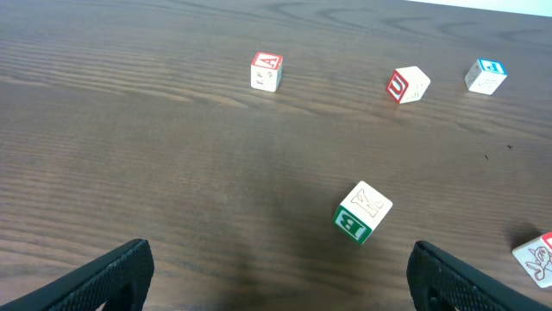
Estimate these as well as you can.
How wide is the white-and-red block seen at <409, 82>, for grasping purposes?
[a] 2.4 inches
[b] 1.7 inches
b

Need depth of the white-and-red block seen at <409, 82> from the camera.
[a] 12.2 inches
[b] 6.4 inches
a

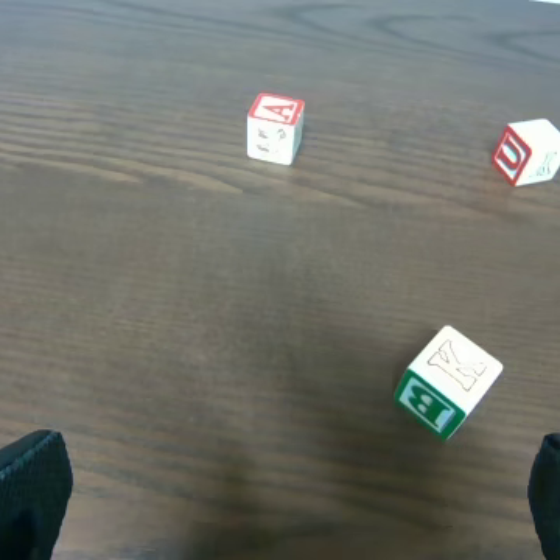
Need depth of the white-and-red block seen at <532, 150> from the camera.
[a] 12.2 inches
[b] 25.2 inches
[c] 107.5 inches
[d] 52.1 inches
a

